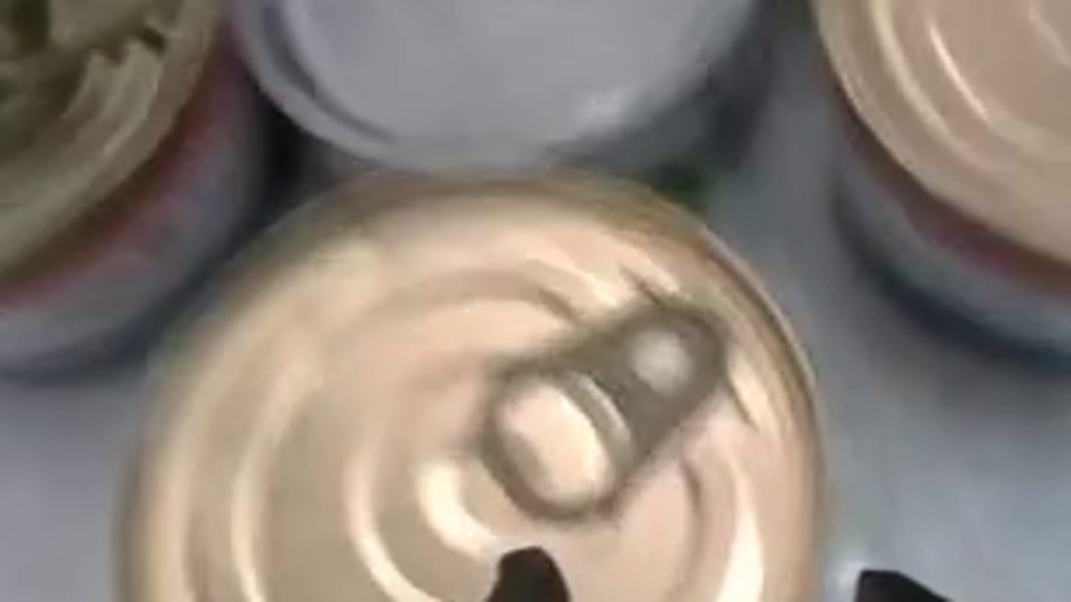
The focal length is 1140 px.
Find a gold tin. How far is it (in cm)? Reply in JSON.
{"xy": [481, 498], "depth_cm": 13.4}
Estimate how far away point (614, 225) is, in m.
0.141
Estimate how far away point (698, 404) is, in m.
0.133
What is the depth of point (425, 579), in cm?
13.2
